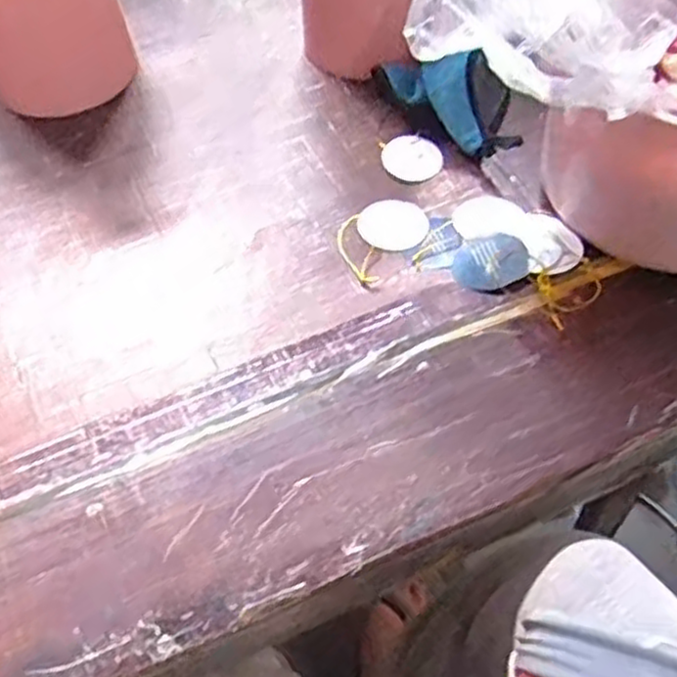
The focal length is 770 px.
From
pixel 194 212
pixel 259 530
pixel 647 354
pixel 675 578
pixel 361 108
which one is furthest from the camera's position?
pixel 675 578

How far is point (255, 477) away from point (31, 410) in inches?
6.69

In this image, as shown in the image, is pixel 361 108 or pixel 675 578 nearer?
pixel 361 108

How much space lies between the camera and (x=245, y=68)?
2.496 feet

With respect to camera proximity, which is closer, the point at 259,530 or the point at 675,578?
the point at 259,530

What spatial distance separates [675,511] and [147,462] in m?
0.96

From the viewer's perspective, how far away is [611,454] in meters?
0.48

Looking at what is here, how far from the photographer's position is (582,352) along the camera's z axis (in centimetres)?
52.5

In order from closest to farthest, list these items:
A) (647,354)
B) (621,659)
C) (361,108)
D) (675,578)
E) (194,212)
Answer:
1. (621,659)
2. (647,354)
3. (194,212)
4. (361,108)
5. (675,578)

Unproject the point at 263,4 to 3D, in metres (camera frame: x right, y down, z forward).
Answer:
(-0.081, -0.356, 0.841)

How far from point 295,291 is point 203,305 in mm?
70

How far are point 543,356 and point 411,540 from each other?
16.5 centimetres

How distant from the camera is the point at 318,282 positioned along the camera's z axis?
1.917ft

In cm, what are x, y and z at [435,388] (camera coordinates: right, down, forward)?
(6.4, 3.4, 51.2)

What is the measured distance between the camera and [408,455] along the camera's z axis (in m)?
0.48

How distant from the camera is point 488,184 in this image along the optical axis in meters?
0.63

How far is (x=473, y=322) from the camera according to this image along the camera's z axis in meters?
0.55

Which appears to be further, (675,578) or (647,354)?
(675,578)

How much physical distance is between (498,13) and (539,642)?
0.34 metres

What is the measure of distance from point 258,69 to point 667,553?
3.054 feet

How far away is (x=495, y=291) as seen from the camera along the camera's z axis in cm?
56.2

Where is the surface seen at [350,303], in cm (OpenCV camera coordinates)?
(0.9, -2.5, 56.5)

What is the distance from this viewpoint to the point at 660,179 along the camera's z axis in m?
0.49
